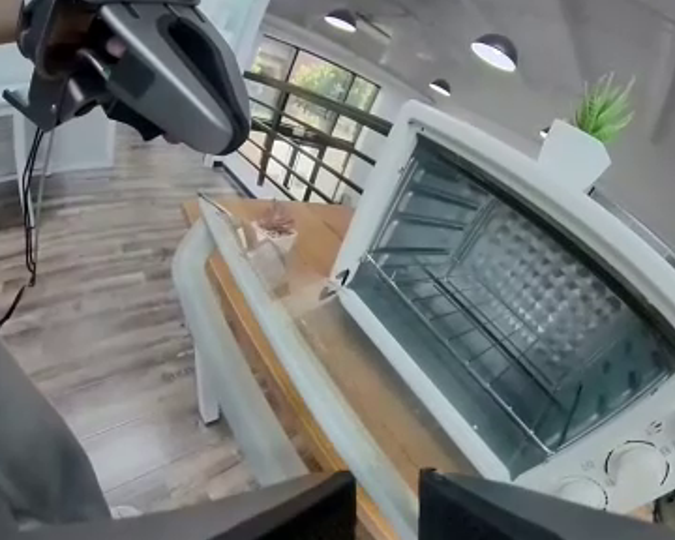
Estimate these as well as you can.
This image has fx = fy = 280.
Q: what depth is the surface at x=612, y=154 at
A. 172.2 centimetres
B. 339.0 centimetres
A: B
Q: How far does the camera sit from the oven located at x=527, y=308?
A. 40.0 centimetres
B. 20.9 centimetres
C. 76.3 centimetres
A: A
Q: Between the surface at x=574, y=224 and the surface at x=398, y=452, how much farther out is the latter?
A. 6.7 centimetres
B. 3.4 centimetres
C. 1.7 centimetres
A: A
